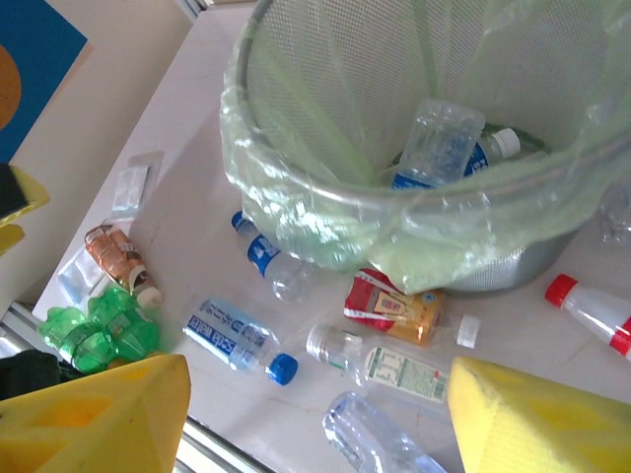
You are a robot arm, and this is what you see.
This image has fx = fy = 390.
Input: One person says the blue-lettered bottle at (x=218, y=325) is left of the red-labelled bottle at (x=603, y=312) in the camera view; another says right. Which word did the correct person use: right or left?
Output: Left
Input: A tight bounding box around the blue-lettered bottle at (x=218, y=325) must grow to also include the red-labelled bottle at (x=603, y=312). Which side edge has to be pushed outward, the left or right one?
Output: Right
